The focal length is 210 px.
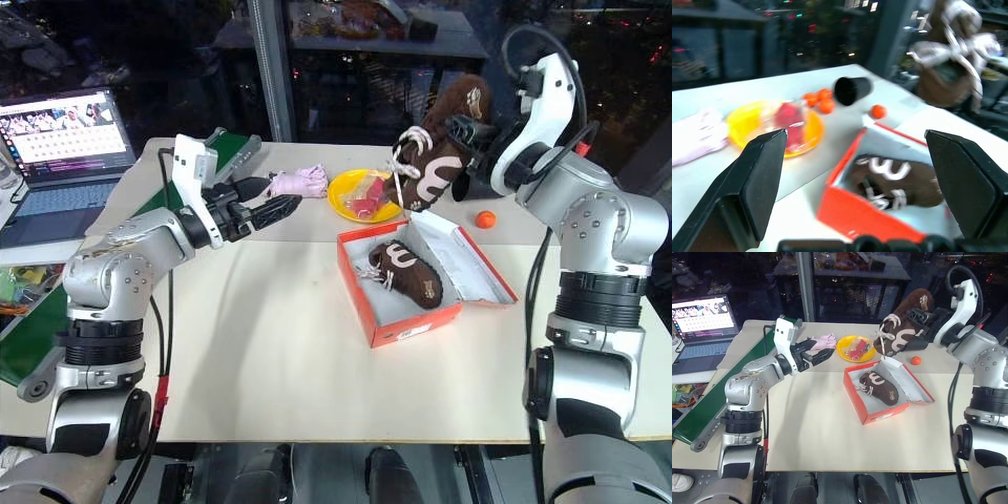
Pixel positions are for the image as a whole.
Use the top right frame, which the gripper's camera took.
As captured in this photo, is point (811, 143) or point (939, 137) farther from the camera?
point (811, 143)

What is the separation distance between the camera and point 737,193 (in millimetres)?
58

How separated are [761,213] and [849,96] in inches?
21.96

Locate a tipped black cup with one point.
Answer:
(852, 89)

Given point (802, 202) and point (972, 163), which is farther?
point (802, 202)

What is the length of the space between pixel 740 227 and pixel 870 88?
0.59 meters

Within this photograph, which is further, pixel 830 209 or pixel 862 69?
pixel 862 69

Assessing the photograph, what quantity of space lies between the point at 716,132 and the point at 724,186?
324mm

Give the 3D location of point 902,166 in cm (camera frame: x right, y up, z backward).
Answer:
(10.0, -6.5, -33.5)

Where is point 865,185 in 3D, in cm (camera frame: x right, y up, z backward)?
(3.9, -9.1, -31.6)

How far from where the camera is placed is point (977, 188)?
0.07 meters

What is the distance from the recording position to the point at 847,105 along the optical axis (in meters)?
0.60

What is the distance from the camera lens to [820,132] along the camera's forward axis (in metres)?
0.44

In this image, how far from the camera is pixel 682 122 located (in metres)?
0.33

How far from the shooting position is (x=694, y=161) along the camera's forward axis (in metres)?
0.33

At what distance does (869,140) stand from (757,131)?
0.729 feet

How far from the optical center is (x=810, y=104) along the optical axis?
541 mm

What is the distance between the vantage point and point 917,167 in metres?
0.33
